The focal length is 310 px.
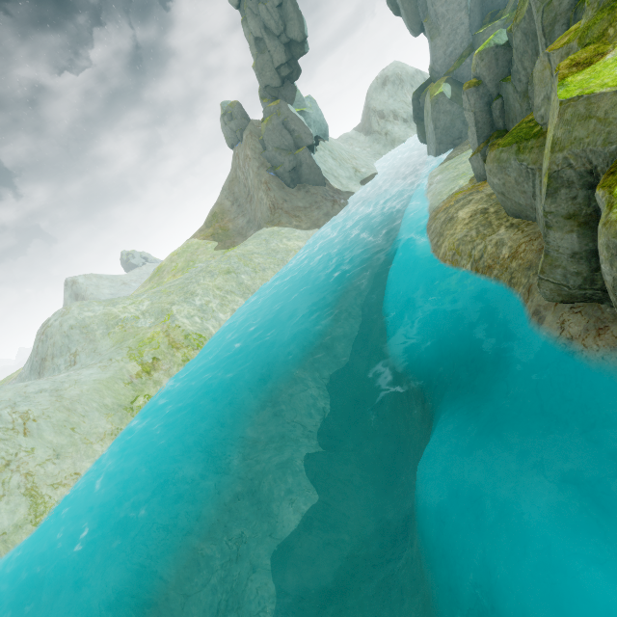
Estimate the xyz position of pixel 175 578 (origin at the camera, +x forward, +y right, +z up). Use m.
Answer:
(13.70, -5.88, -12.00)

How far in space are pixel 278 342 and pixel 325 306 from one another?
18.9 ft

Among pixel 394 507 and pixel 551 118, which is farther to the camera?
pixel 394 507

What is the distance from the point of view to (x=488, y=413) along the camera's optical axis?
349 inches

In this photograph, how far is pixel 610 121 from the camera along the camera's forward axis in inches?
188

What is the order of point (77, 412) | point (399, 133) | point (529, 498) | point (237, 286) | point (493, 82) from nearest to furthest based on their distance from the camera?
point (529, 498)
point (493, 82)
point (77, 412)
point (237, 286)
point (399, 133)

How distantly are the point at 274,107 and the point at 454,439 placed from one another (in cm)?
4212

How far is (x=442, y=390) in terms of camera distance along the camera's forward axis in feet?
40.7

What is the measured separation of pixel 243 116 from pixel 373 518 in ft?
157

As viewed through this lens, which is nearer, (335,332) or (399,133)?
(335,332)

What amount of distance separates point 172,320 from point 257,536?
54.9 ft

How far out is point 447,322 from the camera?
13.0m

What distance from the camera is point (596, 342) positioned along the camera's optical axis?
683 cm

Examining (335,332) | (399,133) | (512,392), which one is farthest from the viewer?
(399,133)

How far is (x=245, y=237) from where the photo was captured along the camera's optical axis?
40.6m

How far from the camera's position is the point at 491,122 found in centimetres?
1570

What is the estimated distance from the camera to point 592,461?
6090 mm

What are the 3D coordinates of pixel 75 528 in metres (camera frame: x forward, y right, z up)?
(14.65, -11.05, -10.46)

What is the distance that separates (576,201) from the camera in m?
5.72

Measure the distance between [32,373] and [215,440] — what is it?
19090 mm

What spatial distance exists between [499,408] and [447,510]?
10.1ft

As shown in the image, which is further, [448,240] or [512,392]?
[448,240]

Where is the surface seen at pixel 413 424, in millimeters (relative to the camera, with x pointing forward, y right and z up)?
(15516, 5261, -5843)
